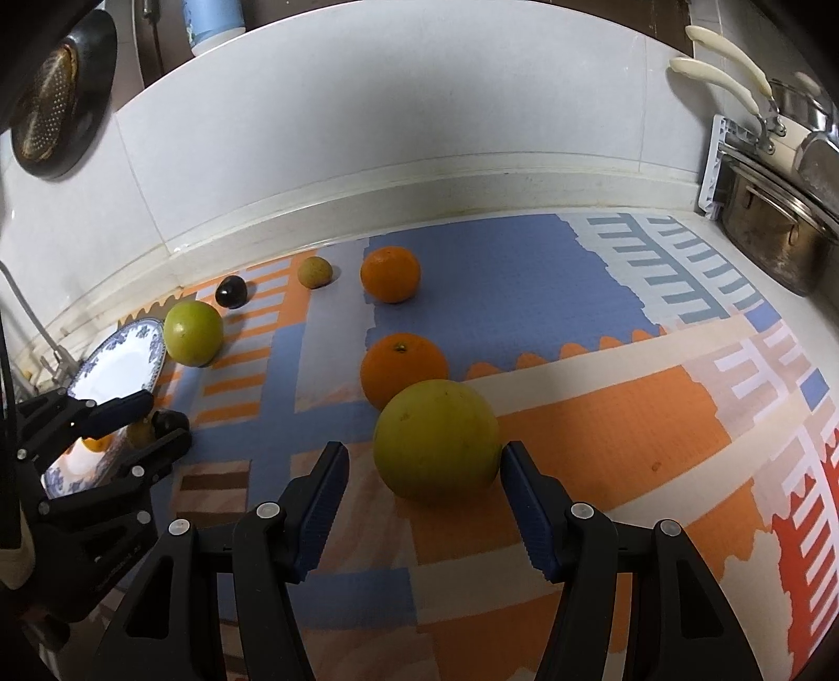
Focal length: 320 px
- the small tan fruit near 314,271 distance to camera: 23.3 centimeters
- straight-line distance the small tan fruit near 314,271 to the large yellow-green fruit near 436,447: 18.6 centimeters
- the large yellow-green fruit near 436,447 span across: 4.5 centimeters
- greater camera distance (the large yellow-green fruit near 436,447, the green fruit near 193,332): The green fruit
